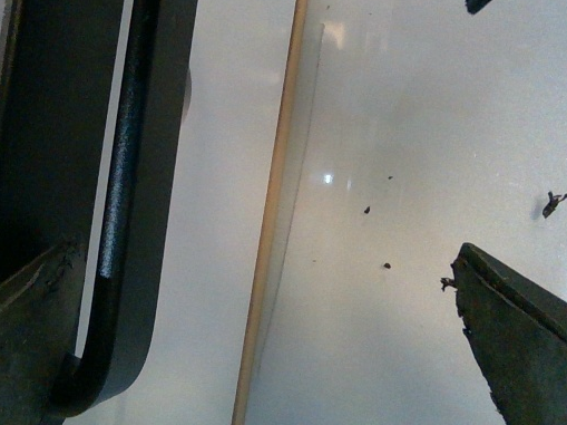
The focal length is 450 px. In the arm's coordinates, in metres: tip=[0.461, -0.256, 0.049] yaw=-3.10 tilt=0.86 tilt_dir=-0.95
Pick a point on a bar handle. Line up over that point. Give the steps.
Bar handle: pixel (121, 147)
Where the gripper would land: (390, 248)
Offset right in the image ≈ -0.011 m
Offset up in the image ≈ 0.019 m
Image right, in the arm's axes = (cos(yaw), sin(yaw)) = (cos(-3.10), sin(-3.10)) = (-0.999, -0.042)
Image up, in the arm's axes = (-sin(yaw), cos(yaw)) = (0.042, -0.999)
Move = offset right * image right + offset up * image up = -0.011 * (-0.999, -0.042) + 0.019 * (0.042, -0.999) = (0.012, -0.019) m
Goal = tip + move = (0.461, -0.256) + (0.012, -0.019) = (0.473, -0.275) m
Distance to move = sqrt(0.012^2 + (-0.019)^2) = 0.022 m
Lined up already (within 0.02 m)? 0.022 >= 0.02, so no
